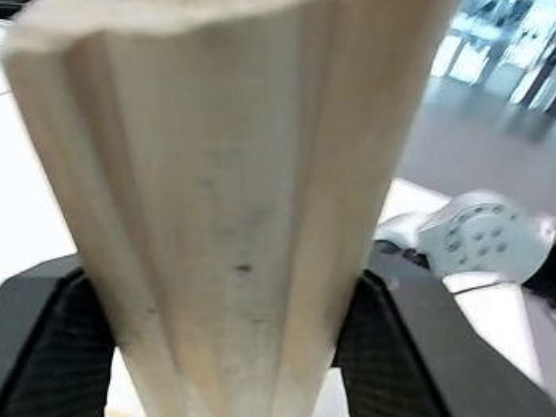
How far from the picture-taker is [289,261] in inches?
2.67

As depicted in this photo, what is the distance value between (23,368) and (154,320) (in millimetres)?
23

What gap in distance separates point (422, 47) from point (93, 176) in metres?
0.039

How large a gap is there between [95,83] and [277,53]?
1.9cm

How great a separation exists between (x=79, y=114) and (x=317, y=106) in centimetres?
2.6

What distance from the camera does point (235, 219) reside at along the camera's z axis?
0.061 meters

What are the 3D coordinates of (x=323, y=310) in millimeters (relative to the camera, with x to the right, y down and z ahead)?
(7, 17, 78)

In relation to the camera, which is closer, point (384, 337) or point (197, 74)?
point (197, 74)

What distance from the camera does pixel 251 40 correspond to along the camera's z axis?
48mm

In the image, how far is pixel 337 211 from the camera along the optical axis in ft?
0.211

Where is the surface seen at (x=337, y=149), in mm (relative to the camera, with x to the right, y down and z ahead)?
(7, -7, 58)

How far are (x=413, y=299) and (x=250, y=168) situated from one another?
31 millimetres

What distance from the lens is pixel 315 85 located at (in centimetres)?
5.2

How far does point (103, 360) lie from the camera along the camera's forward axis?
0.079m

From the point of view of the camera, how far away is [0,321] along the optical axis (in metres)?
0.061

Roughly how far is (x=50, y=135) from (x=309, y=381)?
0.215ft

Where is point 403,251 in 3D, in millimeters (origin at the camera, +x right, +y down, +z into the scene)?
(92, 33, 372)

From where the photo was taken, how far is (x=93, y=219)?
0.062 meters

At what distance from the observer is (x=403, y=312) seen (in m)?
0.068

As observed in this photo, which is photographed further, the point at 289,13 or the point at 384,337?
the point at 384,337
